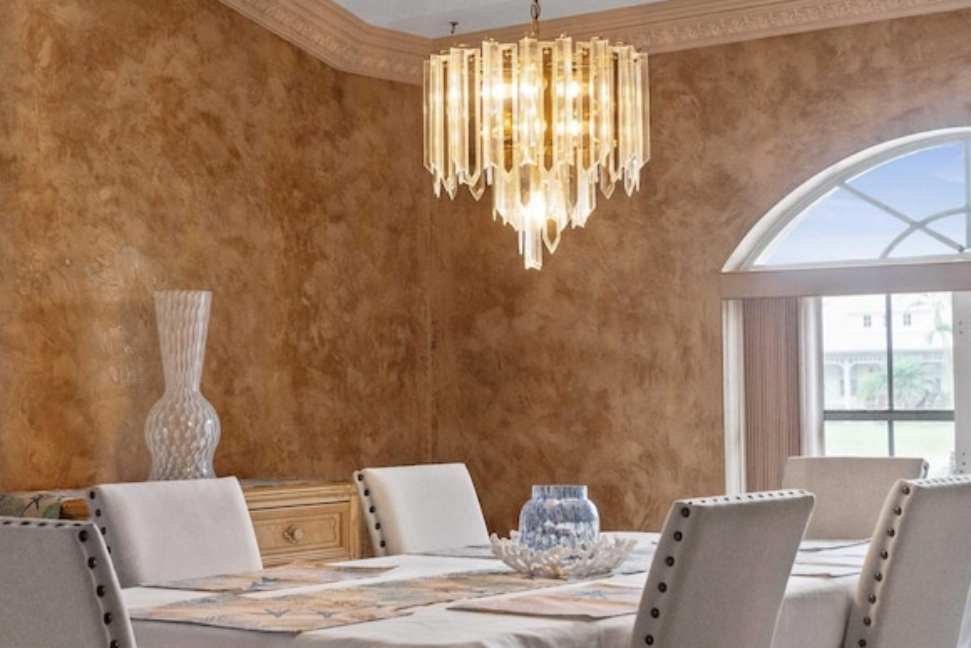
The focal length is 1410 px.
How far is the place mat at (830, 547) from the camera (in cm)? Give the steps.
Edge pixels: (799, 547), (868, 545)
Physical span: about 19.4 cm
Apparent span = sqrt((868 - 799)^2 + (547 - 545)^2) = 69 px
Distance = focal length * physical span / apparent span = 1410 * 19.4 / 69 = 396.4 cm
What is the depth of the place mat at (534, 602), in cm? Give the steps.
Edge pixels: (450, 606), (639, 606)
Physical span: about 36.5 cm
Apparent span = 639 - 450 = 189 px
Distance = focal length * physical span / apparent span = 1410 * 36.5 / 189 = 272.3 cm
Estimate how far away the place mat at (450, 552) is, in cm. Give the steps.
Edge pixels: (417, 552), (492, 552)
Physical span: about 20.5 cm
Apparent span = 492 - 417 = 75 px
Distance = focal length * physical span / apparent span = 1410 * 20.5 / 75 = 385.4 cm
